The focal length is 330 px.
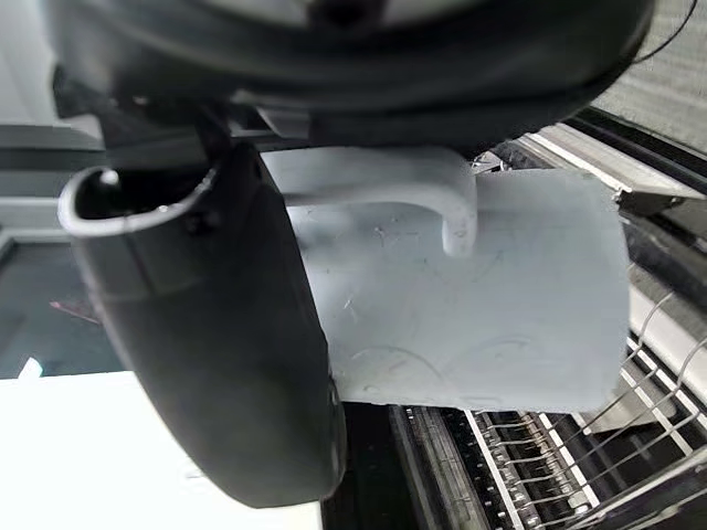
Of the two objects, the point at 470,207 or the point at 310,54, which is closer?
the point at 310,54

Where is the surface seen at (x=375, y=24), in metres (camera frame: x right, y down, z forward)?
(0.002, -0.029, 0.040)

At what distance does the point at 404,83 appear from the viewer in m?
0.047

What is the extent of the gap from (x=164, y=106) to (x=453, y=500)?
0.432 meters

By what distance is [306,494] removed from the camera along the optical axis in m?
0.079

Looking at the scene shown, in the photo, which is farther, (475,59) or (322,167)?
(322,167)

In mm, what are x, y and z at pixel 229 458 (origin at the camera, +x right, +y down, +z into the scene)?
(-26, 38, 67)

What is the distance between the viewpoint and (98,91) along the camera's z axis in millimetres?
45

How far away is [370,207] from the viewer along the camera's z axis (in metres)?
0.080

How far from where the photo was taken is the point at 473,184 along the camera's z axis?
6.8 cm

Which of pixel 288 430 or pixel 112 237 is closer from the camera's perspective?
pixel 112 237

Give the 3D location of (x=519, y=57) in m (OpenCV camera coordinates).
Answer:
(0.022, -0.029, 0.046)

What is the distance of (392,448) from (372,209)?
376mm

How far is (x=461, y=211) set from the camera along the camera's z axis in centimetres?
6.6

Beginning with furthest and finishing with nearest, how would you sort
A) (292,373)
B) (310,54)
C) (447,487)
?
(447,487), (292,373), (310,54)

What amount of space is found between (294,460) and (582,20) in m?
0.090

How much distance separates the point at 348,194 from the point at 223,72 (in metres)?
0.028

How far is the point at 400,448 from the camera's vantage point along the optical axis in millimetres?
385

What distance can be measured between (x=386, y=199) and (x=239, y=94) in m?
0.030

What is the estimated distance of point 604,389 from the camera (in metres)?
0.092

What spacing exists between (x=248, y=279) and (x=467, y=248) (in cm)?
5.0

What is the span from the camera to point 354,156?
0.215 feet

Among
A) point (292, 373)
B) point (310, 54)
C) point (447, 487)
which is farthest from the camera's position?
point (447, 487)
